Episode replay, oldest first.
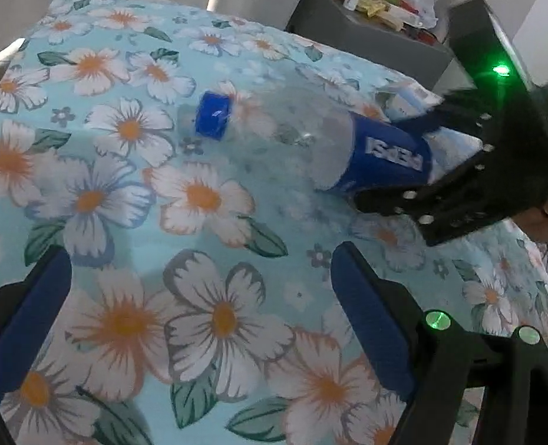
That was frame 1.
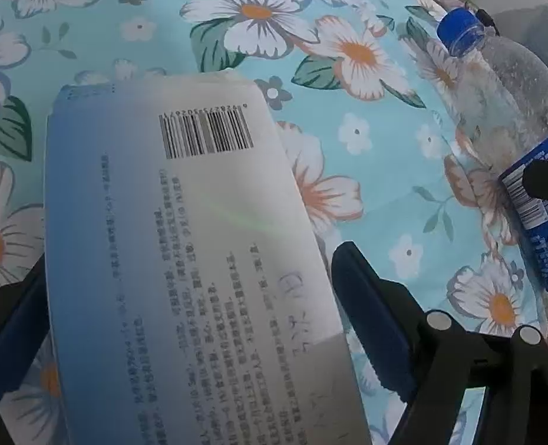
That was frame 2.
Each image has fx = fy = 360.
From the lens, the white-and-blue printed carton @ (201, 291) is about 86 millimeters away.
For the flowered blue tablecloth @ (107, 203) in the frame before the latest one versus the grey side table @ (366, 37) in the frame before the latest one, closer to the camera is the flowered blue tablecloth.
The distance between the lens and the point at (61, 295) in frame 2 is 75 millimeters.
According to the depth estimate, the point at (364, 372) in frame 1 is 208 millimeters from the camera.
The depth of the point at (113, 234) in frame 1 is 185 millimeters.
